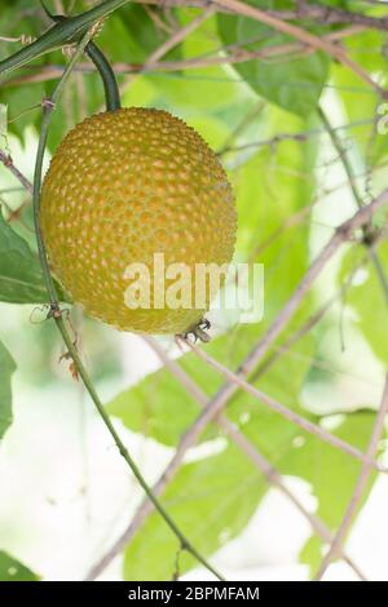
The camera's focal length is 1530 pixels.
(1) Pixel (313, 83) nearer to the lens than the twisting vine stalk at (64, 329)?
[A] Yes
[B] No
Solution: [B] No
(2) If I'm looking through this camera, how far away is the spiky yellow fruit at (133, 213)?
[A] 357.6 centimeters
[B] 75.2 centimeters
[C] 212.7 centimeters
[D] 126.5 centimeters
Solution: [B] 75.2 centimeters
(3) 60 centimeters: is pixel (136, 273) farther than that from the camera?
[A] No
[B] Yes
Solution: [B] Yes
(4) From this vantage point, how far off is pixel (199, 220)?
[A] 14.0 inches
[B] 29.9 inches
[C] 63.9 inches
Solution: [B] 29.9 inches
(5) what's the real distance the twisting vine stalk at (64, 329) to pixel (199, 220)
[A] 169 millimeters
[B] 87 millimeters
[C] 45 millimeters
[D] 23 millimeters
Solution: [B] 87 millimeters
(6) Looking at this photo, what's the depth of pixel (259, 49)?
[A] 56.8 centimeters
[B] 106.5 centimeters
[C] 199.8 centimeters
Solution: [B] 106.5 centimeters
